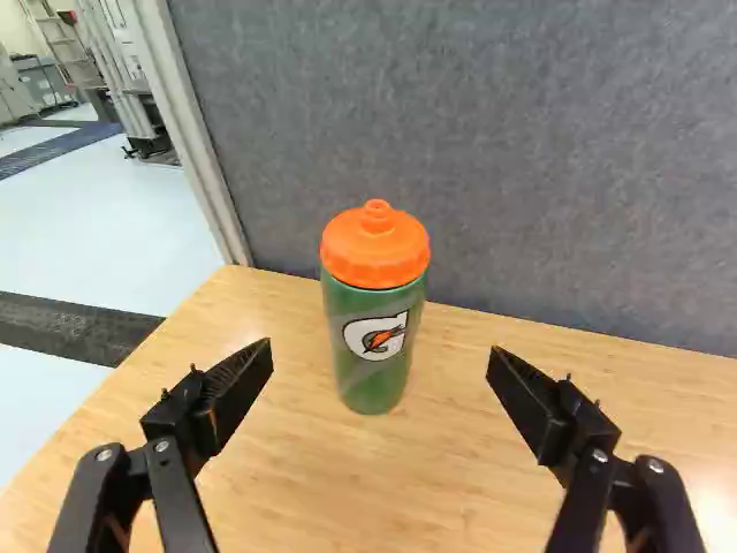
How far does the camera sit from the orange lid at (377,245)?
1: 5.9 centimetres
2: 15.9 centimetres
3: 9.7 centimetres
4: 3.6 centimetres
2
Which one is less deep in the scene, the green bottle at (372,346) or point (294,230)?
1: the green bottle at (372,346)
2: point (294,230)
1
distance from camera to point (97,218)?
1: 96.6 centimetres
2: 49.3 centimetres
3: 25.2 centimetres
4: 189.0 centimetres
4
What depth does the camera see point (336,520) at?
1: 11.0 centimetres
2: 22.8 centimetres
2
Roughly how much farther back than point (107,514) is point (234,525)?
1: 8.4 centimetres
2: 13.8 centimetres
2
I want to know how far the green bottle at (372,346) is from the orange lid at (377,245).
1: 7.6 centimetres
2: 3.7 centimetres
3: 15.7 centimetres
1
